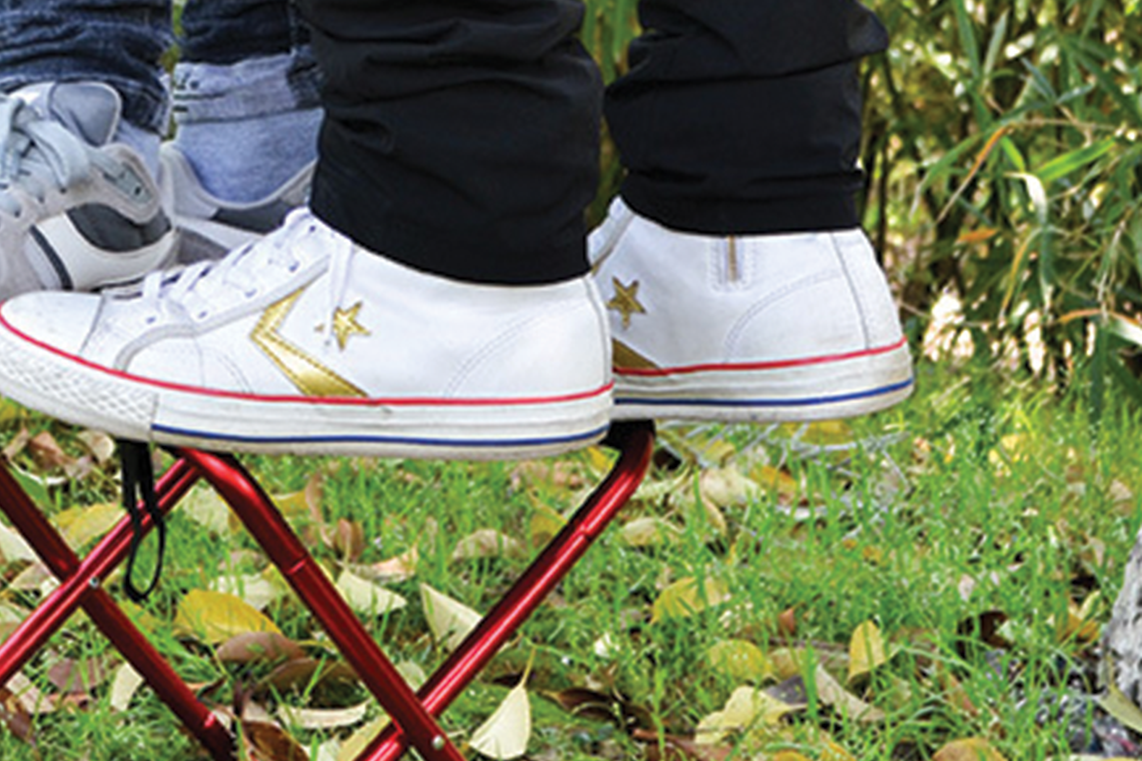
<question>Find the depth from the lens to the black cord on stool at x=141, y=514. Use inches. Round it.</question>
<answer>57in</answer>
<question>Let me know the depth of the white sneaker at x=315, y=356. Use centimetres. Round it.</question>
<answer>135cm</answer>
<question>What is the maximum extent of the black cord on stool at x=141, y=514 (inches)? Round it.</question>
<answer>3in</answer>
